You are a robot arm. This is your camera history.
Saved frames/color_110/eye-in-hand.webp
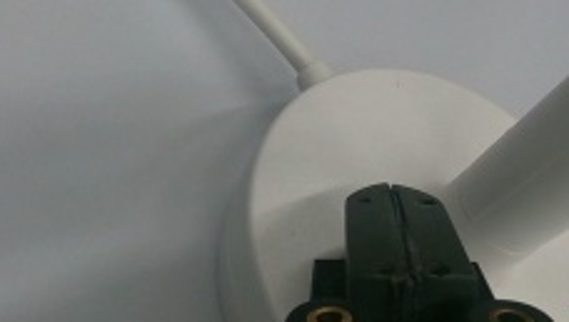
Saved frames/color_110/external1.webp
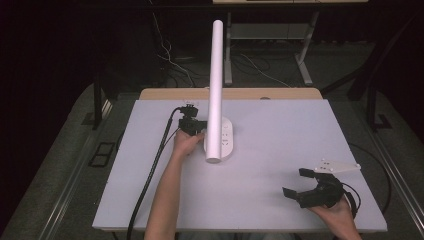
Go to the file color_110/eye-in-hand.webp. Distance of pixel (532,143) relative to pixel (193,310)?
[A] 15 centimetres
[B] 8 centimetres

B

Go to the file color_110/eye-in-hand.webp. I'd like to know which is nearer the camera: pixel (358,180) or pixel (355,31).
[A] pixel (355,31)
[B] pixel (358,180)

B

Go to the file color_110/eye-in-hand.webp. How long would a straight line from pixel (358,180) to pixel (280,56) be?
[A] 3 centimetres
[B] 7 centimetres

B

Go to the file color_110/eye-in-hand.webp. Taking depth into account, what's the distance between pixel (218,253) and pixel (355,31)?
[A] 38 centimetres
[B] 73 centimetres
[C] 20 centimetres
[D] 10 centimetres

D

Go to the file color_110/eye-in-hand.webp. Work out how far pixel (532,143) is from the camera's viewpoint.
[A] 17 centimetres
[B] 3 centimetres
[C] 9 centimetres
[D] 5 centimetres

C

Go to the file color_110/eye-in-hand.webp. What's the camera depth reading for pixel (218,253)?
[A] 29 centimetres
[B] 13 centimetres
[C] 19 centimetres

B

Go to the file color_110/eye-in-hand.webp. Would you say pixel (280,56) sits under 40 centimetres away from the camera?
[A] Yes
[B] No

A

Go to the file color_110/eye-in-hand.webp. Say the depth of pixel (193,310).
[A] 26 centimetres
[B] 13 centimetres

B

